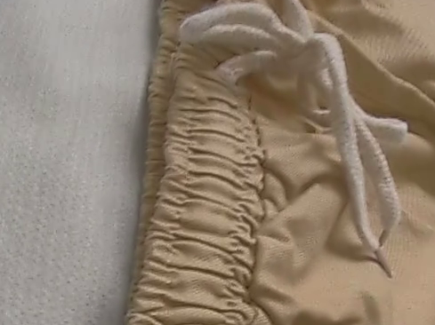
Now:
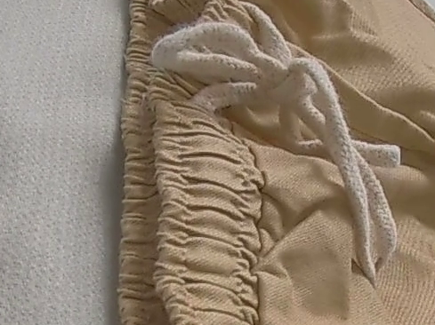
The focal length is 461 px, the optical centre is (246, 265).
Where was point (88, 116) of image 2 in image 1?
[120, 64]
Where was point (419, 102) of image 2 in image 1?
[428, 73]
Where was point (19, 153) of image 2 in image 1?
[57, 92]
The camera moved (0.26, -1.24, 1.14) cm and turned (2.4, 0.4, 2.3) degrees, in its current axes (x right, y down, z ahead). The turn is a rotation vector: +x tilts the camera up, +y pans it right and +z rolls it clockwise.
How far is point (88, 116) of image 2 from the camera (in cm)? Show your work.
Same point in image 1: (120, 64)
Lens distortion: too large to triangulate
Estimated depth ≈ 12.6 cm
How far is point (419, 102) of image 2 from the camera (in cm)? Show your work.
Same point in image 1: (428, 73)
Lens distortion: too large to triangulate
Estimated depth ≈ 20.0 cm
